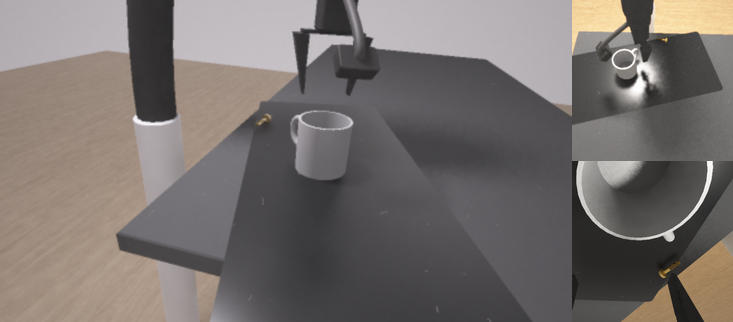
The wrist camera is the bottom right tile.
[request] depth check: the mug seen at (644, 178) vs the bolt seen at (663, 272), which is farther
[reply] The bolt
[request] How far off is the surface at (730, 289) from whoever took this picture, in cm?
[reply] 257.2cm
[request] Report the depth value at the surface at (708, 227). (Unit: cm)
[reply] 24.7cm
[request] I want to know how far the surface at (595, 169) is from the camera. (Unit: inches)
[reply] 5.1in
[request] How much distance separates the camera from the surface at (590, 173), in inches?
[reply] 4.4in
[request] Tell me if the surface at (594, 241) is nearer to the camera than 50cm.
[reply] Yes
